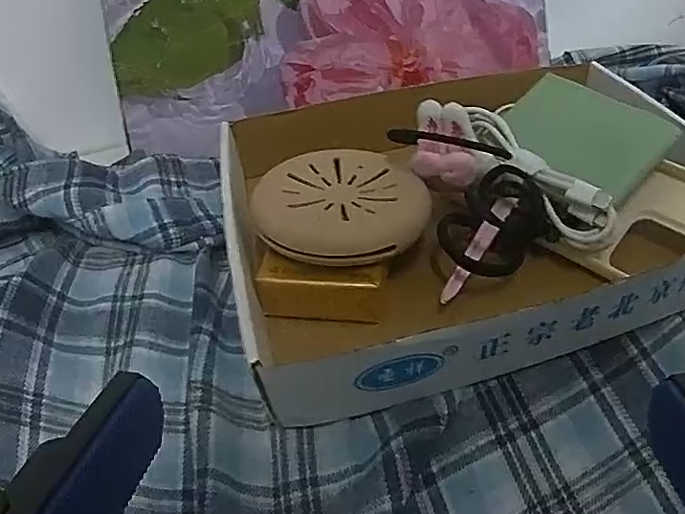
1. Should a person facing the camera turn right to look at the cardboard box near (503,356)?
no
2. If this image were projected onto a see-through screen, is the cardboard box near (503,356) on the left or right for viewers on the projector's side?
right
